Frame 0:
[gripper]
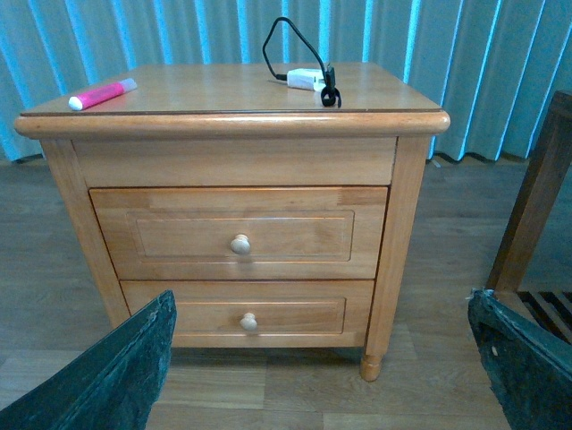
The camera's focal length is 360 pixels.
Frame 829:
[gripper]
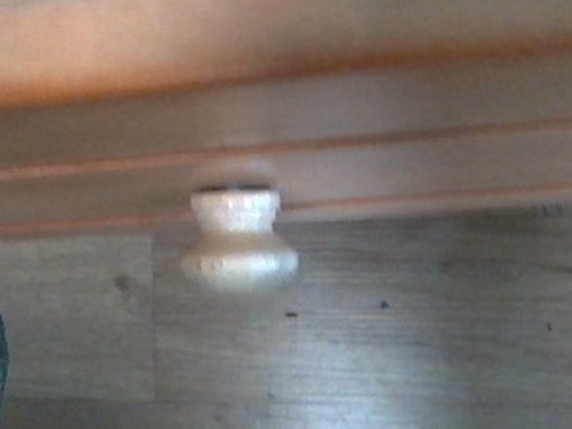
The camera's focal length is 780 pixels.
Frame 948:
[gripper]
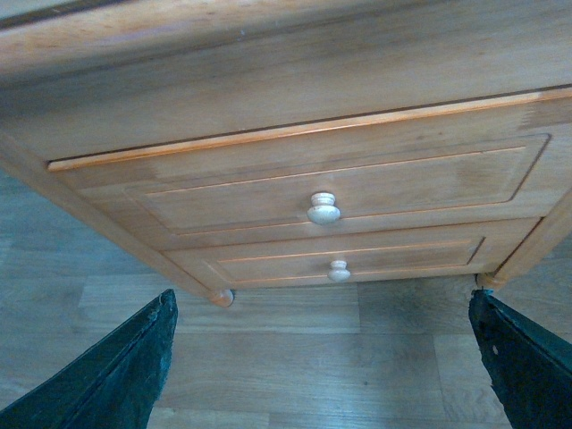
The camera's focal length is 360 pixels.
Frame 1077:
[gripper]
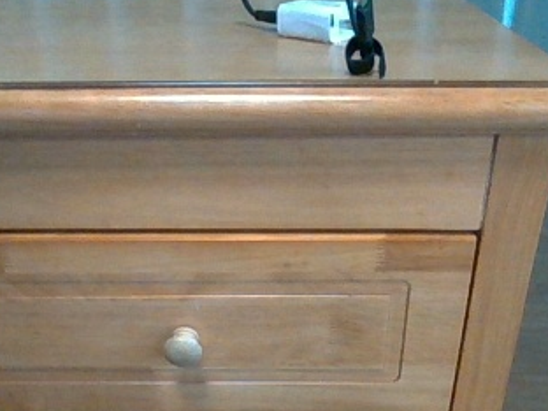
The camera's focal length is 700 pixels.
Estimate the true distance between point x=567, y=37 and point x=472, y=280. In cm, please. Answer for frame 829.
about 40.6 centimetres

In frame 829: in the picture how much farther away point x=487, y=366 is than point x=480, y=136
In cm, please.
about 34.3 centimetres

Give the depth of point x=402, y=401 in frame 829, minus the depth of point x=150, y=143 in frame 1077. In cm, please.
6.5 centimetres

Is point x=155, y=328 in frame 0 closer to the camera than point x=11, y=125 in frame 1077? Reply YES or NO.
YES

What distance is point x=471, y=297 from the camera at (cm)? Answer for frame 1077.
about 44.9 centimetres

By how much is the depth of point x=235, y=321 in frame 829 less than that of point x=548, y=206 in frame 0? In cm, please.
16.1 centimetres

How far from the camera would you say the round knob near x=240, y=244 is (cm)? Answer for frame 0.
about 45.3 centimetres

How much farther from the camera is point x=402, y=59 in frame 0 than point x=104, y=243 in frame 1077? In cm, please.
93.3 centimetres

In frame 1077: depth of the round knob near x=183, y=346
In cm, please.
about 44.3 centimetres

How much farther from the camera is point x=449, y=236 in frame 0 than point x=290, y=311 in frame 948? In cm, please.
49.5 centimetres

